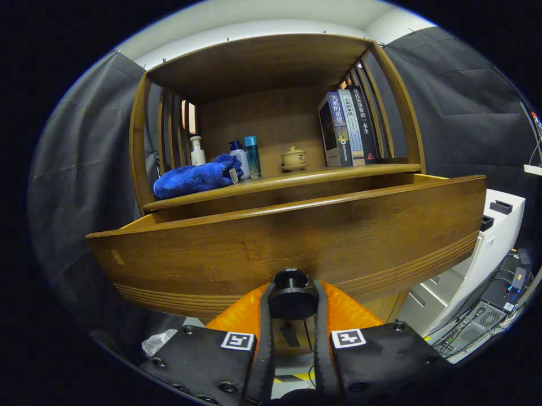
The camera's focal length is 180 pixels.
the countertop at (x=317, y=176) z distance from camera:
28.3 centimetres
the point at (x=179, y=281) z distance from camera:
14.9 centimetres
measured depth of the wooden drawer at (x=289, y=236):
13.4 centimetres
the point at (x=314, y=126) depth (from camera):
61.2 centimetres
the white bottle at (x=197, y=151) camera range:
54.4 centimetres
